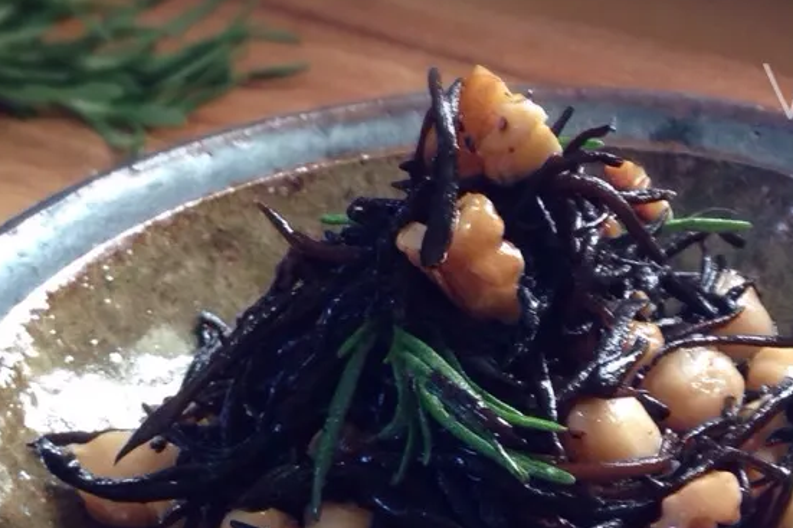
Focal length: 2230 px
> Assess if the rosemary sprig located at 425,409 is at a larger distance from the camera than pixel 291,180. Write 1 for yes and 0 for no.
0
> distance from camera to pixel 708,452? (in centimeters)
Maybe 28 centimeters.
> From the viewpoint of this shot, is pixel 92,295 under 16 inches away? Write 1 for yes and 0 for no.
1
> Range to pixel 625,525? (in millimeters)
Around 270 millimeters.
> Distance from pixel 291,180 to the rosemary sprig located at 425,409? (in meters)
~0.08 meters
